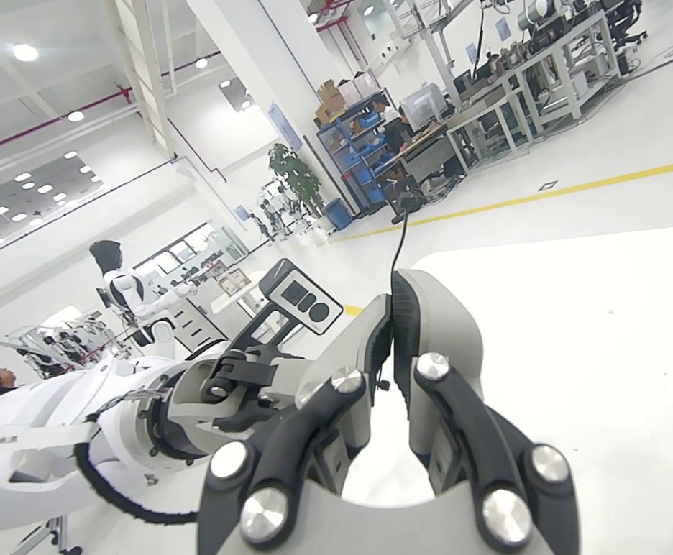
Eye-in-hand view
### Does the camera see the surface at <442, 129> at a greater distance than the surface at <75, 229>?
no

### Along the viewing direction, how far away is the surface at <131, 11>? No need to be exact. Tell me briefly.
4.9 metres, roughly.

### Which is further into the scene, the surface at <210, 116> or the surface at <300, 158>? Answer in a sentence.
The surface at <210, 116> lies farther out.

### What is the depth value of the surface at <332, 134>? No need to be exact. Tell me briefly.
Approximately 4.7 metres.

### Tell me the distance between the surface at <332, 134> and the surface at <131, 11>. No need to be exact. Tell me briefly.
About 3.0 metres apart.

